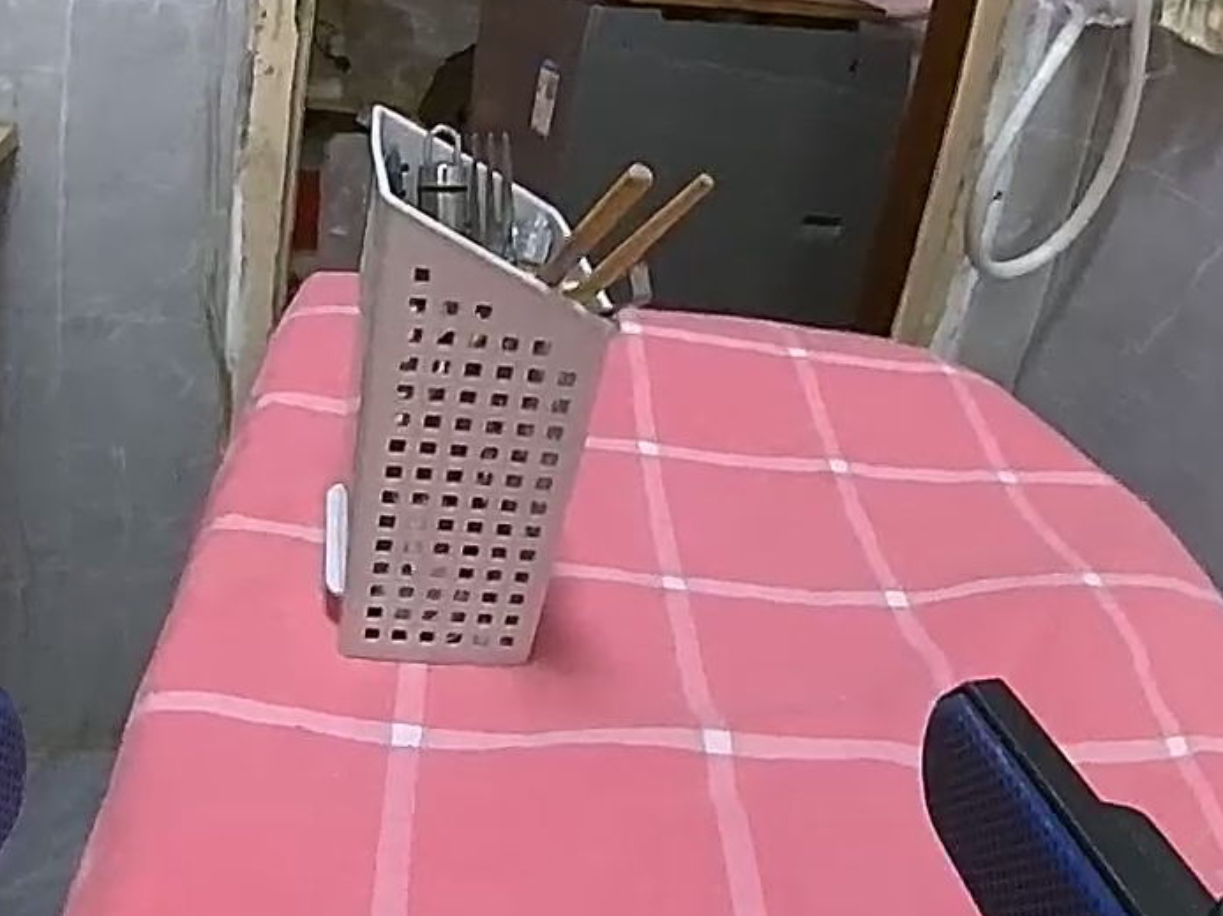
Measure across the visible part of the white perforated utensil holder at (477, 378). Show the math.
Actual size ≈ 7.2 cm
Edges: (358, 382), (593, 397)
Size in the image = √((593 − 358)² + (397 − 382)²) = 235 px
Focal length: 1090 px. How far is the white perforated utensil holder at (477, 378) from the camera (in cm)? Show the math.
Depth = focal length × actual size ÷ size in the image = 1090 × 7.2 ÷ 235 = 33.4 cm
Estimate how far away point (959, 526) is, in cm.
50.3
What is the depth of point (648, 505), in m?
0.499
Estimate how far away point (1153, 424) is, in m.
0.908
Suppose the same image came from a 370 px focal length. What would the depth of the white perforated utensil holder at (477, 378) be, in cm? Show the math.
Depth = focal length × actual size ÷ size in the image = 370 × 7.2 ÷ 235 = 11.3 cm
